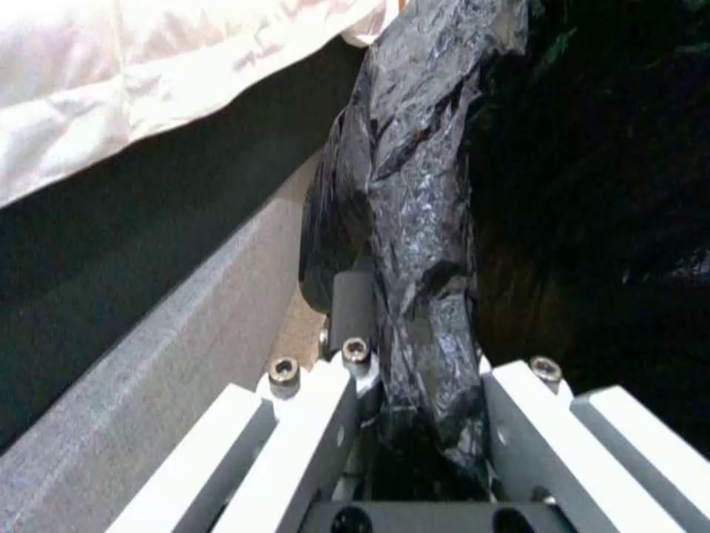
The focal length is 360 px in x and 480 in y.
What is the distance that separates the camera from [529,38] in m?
0.108

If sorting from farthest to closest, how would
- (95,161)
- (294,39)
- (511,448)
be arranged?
1. (294,39)
2. (95,161)
3. (511,448)

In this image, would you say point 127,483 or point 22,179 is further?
point 127,483

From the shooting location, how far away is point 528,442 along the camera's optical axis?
0.074 m

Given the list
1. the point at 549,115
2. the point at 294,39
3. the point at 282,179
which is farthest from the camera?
the point at 282,179

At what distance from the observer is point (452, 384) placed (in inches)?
3.31

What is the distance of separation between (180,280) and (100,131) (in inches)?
5.97

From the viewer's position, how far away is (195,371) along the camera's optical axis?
0.359 meters

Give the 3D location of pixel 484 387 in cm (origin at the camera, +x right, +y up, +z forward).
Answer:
(3.2, -2.2, 8.9)

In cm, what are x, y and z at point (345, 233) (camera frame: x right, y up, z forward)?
(-0.3, 0.9, 13.2)

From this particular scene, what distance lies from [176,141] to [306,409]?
0.300 m

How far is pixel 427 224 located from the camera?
9.2cm

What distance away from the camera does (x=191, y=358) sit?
353 millimetres

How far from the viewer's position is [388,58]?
111 millimetres

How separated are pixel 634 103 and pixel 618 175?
0.086 ft

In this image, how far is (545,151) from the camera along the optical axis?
16.1 centimetres

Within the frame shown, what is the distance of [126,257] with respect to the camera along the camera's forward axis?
29.4 cm

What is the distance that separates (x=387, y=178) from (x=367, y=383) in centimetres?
4.2

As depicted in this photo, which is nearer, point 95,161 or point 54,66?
point 54,66

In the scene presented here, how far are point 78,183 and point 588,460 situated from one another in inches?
11.83

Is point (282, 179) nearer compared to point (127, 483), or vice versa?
point (127, 483)

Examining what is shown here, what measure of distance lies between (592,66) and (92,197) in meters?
0.304

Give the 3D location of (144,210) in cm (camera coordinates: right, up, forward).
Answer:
(-17.6, 3.5, 30.3)
